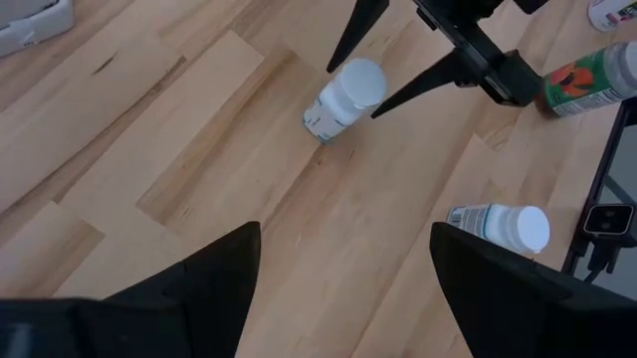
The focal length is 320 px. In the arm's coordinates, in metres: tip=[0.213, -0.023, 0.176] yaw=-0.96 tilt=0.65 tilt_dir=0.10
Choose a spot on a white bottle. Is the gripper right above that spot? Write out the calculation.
White bottle: pixel (354, 90)
Spot straight below the gripper: (257, 246)
Error right in the picture ~ 0.053 m
Error up in the picture ~ 0.113 m
Picture right, in the arm's axes = (cos(yaw), sin(yaw)) = (cos(-0.96), sin(-0.96)) = (0.574, -0.819)
Picture up, in the arm's axes = (-sin(yaw), cos(yaw)) = (0.819, 0.574)
Move = error right * picture right + error up * picture up = 0.053 * (0.574, -0.819) + 0.113 * (0.819, 0.574) = (0.123, 0.021) m
Target = tip + move = (0.213, -0.023) + (0.123, 0.021) = (0.336, -0.002) m
Length of the move = sqrt(0.123**2 + 0.021**2) = 0.125 m
Lined up (within 0.02 m)? 0.125 >= 0.02, so no
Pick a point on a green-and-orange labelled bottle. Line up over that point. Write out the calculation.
Green-and-orange labelled bottle: pixel (593, 83)
Spot straight below the gripper: (257, 246)
Error right in the picture ~ 0.357 m
Error up in the picture ~ 0.180 m
Picture right, in the arm's axes = (cos(yaw), sin(yaw)) = (cos(-0.96), sin(-0.96)) = (0.574, -0.819)
Picture up, in the arm's axes = (-sin(yaw), cos(yaw)) = (0.819, 0.574)
Move = error right * picture right + error up * picture up = 0.357 * (0.574, -0.819) + 0.180 * (0.819, 0.574) = (0.352, -0.189) m
Target = tip + move = (0.213, -0.023) + (0.352, -0.189) = (0.565, -0.212) m
Length of the move = sqrt(0.352**2 + (-0.189)**2) = 0.400 m
Lined up already (within 0.02 m)? 0.400 >= 0.02, so no
